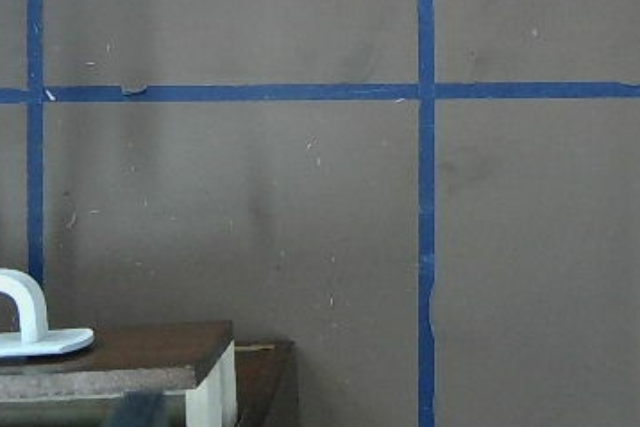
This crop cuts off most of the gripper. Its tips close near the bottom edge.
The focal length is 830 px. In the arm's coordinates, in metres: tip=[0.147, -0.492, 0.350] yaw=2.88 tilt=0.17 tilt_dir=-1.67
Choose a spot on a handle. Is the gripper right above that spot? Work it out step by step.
Handle: at (9, 283)
Spot straight below the gripper: (394, 236)
Gap right in the image ≈ -0.186 m
Gap up in the image ≈ -0.007 m
Image right, in the arm's axes = (cos(yaw), sin(yaw)) = (cos(2.88), sin(2.88)) = (-0.966, 0.259)
Image up, in the arm's axes = (-sin(yaw), cos(yaw)) = (-0.259, -0.966)
Move = gap right × image right + gap up × image up = -0.186 × (-0.966, 0.259) + (-0.007) × (-0.259, -0.966) = (0.181, -0.041) m
New position = tip + move = (0.147, -0.492) + (0.181, -0.041) = (0.328, -0.533) m
Distance to move = √(0.181² + (-0.041)²) = 0.186 m
Lined up (within 0.02 m)? 0.186 ≥ 0.02, so no
